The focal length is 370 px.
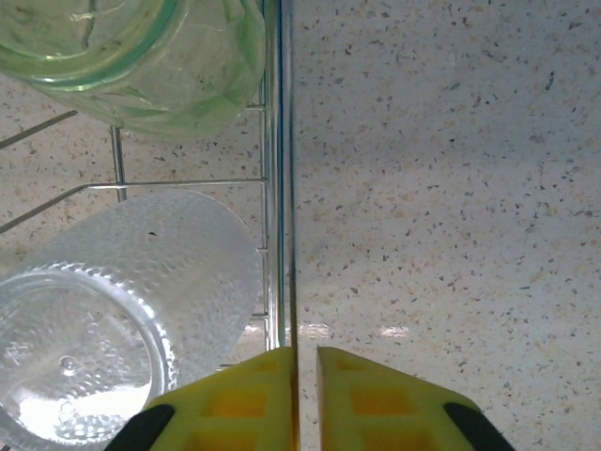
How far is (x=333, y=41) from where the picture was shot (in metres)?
0.165

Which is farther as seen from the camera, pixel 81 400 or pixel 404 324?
pixel 404 324

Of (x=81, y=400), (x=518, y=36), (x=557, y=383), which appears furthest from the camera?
(x=557, y=383)

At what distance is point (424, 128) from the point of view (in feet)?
0.562

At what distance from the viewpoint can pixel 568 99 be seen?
0.166 metres

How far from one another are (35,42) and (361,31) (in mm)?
131

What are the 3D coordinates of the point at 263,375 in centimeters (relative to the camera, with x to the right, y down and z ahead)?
(-0.8, 3.0, 7.4)

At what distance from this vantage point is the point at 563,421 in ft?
0.652

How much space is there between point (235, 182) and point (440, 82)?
0.107 metres

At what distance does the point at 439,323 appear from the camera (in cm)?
19.1

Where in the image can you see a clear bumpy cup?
(122, 291)

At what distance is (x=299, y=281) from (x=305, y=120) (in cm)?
8.0

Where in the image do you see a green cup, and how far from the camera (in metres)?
(141, 56), 0.078 metres

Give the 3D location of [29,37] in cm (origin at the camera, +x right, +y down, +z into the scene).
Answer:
(-5.5, -3.9, 7.4)

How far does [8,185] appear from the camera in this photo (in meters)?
0.187

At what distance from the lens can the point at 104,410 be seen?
9.3 cm

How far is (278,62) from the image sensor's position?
16.8cm

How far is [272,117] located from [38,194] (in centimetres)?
12.7

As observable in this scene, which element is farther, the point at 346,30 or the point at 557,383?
the point at 557,383
